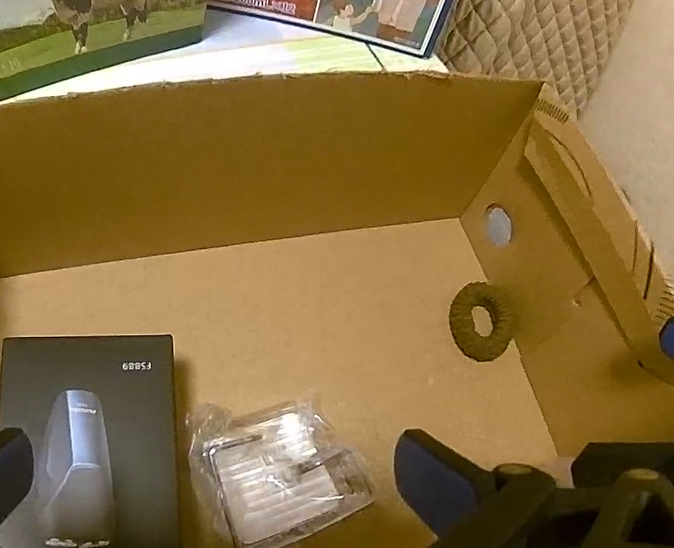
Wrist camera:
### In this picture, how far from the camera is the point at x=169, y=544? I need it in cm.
21.0

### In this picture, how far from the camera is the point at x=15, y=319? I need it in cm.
28.2

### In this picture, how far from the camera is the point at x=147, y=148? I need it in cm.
25.0

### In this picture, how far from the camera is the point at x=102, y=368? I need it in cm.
23.9

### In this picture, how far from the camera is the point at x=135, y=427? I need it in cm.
23.0

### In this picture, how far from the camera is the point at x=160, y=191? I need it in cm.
27.9

